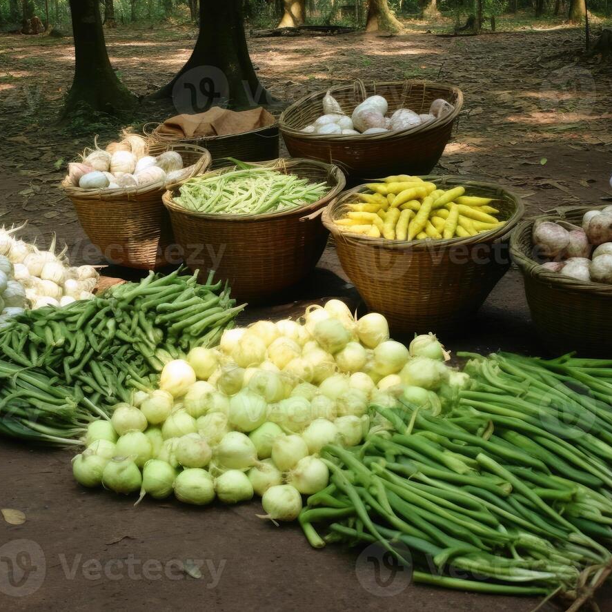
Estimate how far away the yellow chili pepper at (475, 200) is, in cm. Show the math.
Edge pixels: (454, 200), (490, 202)
Real span ≈ 18.6 cm
Apparent span = √((490 − 454)² + (202 − 200)²) = 36 px
Focal length ≈ 790 px
Depth = focal length × real span ÷ apparent span = 790 × 18.6 ÷ 36 = 408.2 cm
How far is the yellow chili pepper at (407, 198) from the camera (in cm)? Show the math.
Edge pixels: (391, 202), (428, 190)
Real span ≈ 20.1 cm
Apparent span = √((428 − 391)² + (202 − 190)²) = 39 px
Depth = focal length × real span ÷ apparent span = 790 × 20.1 ÷ 39 = 407.2 cm
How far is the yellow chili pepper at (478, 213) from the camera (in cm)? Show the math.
Edge pixels: (453, 206), (498, 222)
Real span ≈ 24.0 cm
Apparent span = √((498 − 453)² + (222 − 206)²) = 48 px
Depth = focal length × real span ÷ apparent span = 790 × 24.0 ÷ 48 = 395.0 cm
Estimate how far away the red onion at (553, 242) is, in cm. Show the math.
Edge pixels: (550, 221), (550, 259)
Real span ≈ 17.6 cm
Apparent span = 259 − 221 = 38 px
Depth = focal length × real span ÷ apparent span = 790 × 17.6 ÷ 38 = 365.9 cm
